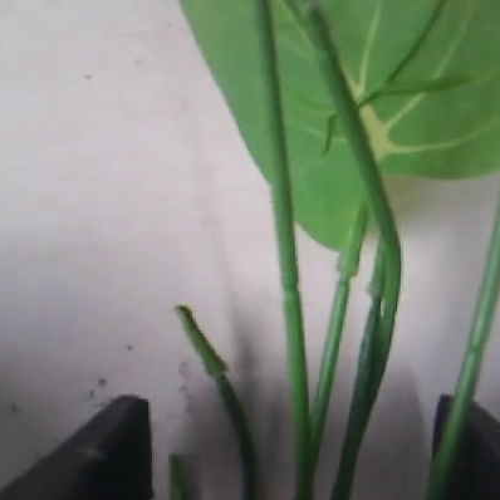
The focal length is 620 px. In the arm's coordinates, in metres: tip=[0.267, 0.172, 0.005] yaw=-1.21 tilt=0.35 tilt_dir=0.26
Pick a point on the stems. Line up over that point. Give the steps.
Stems: pixel (297, 377)
Where the gripper would land: (290, 416)
Offset right in the picture ≈ 0.001 m
Offset up in the picture ≈ 0.009 m
Picture right, in the arm's axes = (cos(yaw), sin(yaw)) = (cos(-1.21), sin(-1.21)) = (0.353, -0.936)
Picture up, in the arm's axes = (-sin(yaw), cos(yaw)) = (0.936, 0.353)
Move = offset right * picture right + offset up * picture up = 0.001 * (0.353, -0.936) + 0.009 * (0.936, 0.353) = (0.009, 0.002) m
New position = tip + move = (0.267, 0.172) + (0.009, 0.002) = (0.276, 0.174) m
Distance to move = sqrt(0.009^2 + 0.002^2) = 0.009 m
Already lined up (within 0.02 m)? 0.009 < 0.02, so yes
